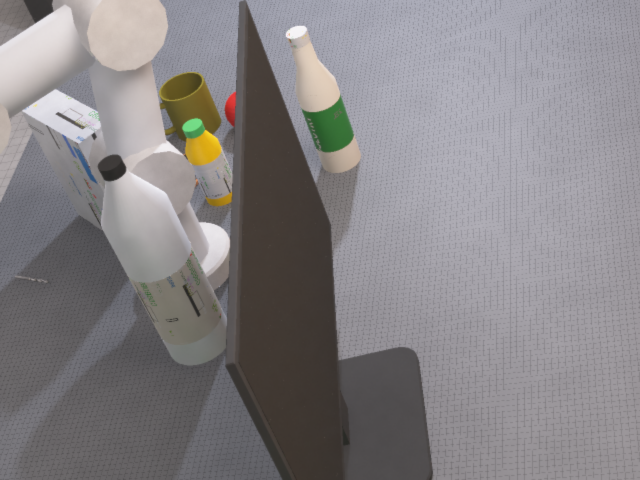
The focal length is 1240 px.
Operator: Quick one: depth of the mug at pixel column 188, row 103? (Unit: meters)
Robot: Roughly 1.95 m
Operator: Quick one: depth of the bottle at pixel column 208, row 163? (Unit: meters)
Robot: Roughly 1.80 m
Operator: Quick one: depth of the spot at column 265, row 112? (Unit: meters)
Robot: Roughly 1.34 m
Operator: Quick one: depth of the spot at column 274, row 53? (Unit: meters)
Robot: Roughly 2.12 m
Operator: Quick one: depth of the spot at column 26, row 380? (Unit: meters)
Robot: Roughly 1.69 m
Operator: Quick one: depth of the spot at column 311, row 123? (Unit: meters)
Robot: Roughly 1.77 m
